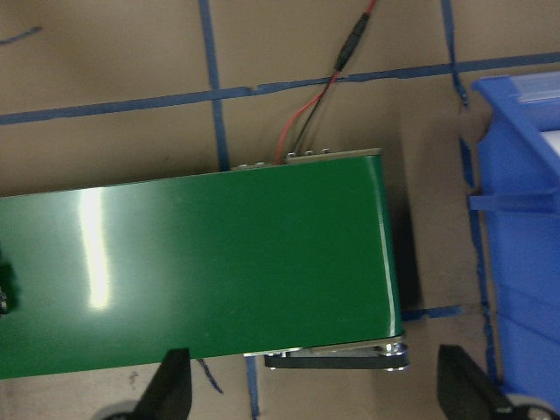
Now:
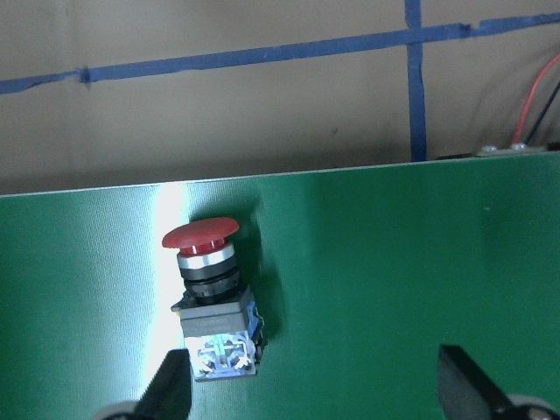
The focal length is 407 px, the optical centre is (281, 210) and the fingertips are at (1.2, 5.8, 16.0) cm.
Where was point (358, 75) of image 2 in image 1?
[180, 120]
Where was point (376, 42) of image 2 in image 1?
[190, 98]
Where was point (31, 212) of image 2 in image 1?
out of view
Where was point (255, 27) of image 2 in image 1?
[107, 88]
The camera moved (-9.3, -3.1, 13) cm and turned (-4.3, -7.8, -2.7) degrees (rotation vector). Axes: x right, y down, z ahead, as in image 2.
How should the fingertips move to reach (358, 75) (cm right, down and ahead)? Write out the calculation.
In image 1: (180, 120)
Lens distortion: small
Without the rotation = (180, 120) rotated by (4.3, 7.8, 2.7) degrees = (241, 86)
Parallax in x = 241 - 358 = -117 px
Pixels from centre = 241 - 281 = -40 px
Depth = (focal length × move right - pixels from centre × move ahead) / parallax = (407 × (-9.3) - (-40) × 13) / (-117) = (-3785.1 - (-520)) / (-117) = -3265.1 / (-117) = 27.9 cm
Right of the camera = (x - centre x) × depth / focal length = (358 - 281) × 27.9 / 407 = 5.3 cm
Down from the camera = (y - centre y) × depth / focal length = (75 - 210) × 27.9 / 407 = -9.3 cm
From the fingertips = (right, down, depth) - fingertips = (5.3, -9.3, 27.9) - (1.2, 5.8, 16.0) = (4.1, -15.1, 11.9) cm
Between the fingers? no
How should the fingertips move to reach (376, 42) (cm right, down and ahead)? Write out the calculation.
In image 1: (190, 98)
Lens distortion: small
Without the rotation = (190, 98) rotated by (4.3, 7.8, 2.7) degrees = (251, 64)
Parallax in x = 251 - 376 = -125 px
Pixels from centre = 251 - 281 = -30 px
Depth = (focal length × move right - pixels from centre × move ahead) / parallax = (407 × (-9.3) - (-30) × 13) / (-125) = (-3785.1 - (-390)) / (-125) = -3395.1 / (-125) = 27.2 cm
Right of the camera = (x - centre x) × depth / focal length = (376 - 281) × 27.2 / 407 = 6.3 cm
Down from the camera = (y - centre y) × depth / focal length = (42 - 210) × 27.2 / 407 = -11.2 cm
From the fingertips = (right, down, depth) - fingertips = (6.3, -11.2, 27.2) - (1.2, 5.8, 16.0) = (5.1, -17.0, 11.2) cm
Between the fingers? no
